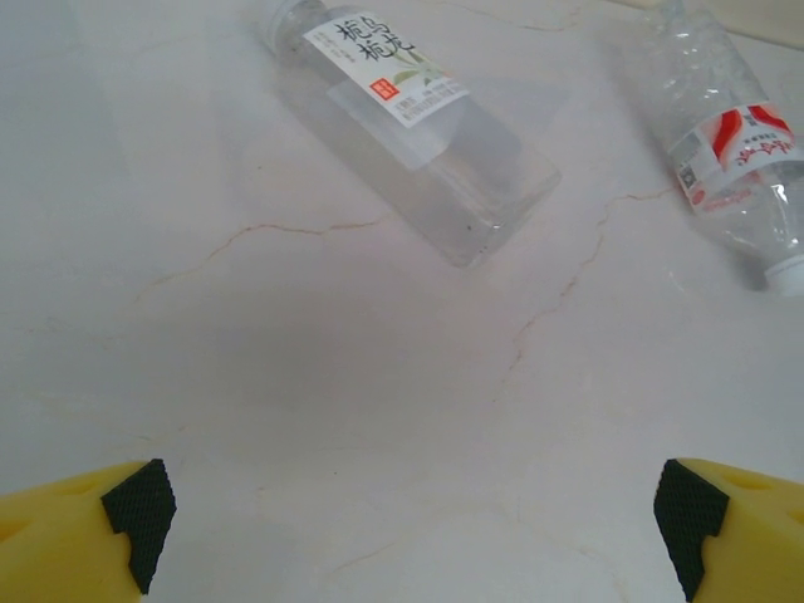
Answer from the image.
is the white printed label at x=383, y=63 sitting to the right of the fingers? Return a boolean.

False

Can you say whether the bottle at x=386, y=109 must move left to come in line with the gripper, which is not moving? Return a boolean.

False

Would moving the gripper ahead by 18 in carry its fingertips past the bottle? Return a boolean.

True

